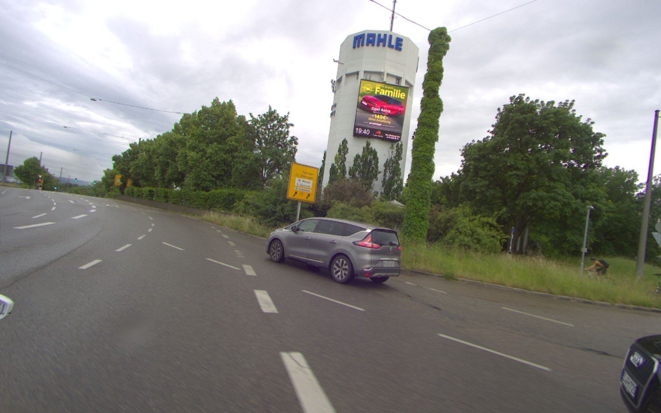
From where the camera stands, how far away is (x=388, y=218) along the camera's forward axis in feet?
68.6

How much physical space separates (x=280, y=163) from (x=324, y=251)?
25.1m

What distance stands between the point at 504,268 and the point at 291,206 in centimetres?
1168

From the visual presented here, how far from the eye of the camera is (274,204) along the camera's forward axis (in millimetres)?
20609

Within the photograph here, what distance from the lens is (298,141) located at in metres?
35.0

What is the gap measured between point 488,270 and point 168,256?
1198 cm

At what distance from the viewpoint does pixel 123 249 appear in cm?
936

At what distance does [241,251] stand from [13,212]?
39.3ft

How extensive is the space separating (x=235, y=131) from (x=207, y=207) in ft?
33.2

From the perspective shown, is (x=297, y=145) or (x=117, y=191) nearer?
(x=297, y=145)

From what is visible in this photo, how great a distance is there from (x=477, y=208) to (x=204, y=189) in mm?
27379

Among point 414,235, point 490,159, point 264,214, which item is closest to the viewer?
point 414,235

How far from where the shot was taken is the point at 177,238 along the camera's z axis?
13544 millimetres

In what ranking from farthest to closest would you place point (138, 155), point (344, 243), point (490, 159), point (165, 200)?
1. point (138, 155)
2. point (165, 200)
3. point (490, 159)
4. point (344, 243)

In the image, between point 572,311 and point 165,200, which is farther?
point 165,200

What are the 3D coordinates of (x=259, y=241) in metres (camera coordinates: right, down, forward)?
(-3.75, 1.29, 17.47)

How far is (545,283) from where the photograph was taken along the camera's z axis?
1348cm

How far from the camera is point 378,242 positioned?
8.54m

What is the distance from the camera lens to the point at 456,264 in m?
13.6

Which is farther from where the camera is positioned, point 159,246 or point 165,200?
point 165,200

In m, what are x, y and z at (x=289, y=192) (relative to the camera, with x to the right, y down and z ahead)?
(-2.43, -1.24, 19.20)

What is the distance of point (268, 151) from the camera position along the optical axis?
106ft

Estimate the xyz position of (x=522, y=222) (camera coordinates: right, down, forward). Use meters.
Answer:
(16.15, 0.52, 28.75)
